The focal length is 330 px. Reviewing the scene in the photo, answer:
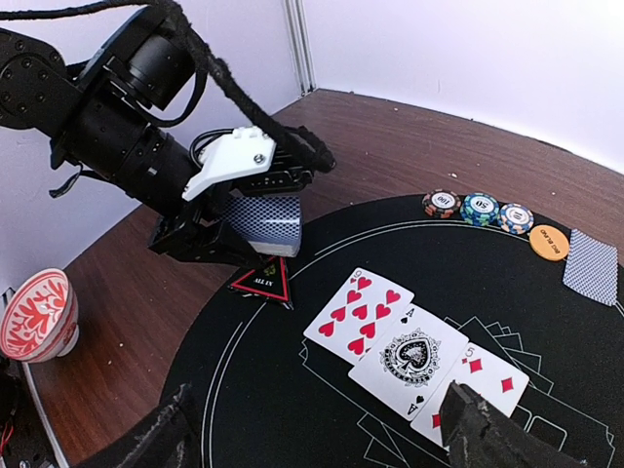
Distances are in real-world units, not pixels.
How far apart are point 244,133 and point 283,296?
0.146 metres

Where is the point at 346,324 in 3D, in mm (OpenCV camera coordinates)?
(25, 78, 269)

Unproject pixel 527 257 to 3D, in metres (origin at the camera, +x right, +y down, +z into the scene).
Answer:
(0.212, 0.027, 0.286)

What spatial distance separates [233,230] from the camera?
10.08 inches

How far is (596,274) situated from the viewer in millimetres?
253

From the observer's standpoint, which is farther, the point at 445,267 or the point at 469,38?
the point at 469,38

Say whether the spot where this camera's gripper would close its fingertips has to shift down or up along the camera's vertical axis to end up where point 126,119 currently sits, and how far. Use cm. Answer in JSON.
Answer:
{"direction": "up", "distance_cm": 13.3}

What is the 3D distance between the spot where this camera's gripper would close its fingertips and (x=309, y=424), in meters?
0.149

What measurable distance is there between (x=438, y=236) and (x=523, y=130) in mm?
312

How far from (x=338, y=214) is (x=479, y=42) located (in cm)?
37.5

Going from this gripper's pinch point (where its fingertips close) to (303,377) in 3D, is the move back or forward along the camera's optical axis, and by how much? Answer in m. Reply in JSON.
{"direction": "forward", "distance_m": 0.149}

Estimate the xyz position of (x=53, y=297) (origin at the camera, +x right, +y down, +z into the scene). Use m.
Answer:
(-0.309, 0.079, 0.297)

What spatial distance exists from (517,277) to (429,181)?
0.168 m

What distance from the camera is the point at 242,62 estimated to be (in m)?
0.572

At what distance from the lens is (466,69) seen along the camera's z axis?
474 millimetres

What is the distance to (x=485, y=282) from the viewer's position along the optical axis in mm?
277

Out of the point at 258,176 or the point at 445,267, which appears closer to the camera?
the point at 258,176

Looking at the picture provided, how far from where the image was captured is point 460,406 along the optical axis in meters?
0.080

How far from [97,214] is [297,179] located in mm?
380

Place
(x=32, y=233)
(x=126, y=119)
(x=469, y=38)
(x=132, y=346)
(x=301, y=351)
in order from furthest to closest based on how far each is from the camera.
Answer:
(x=469, y=38)
(x=32, y=233)
(x=132, y=346)
(x=301, y=351)
(x=126, y=119)

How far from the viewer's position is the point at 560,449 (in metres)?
0.159

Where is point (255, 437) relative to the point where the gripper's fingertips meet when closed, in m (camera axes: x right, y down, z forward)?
(-0.047, 0.098, 0.117)

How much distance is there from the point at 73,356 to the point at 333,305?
0.941 feet

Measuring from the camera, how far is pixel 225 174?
214 mm

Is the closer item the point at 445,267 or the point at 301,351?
the point at 301,351

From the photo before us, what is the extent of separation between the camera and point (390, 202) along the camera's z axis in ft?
1.222

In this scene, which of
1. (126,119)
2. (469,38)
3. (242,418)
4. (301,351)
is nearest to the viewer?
(126,119)
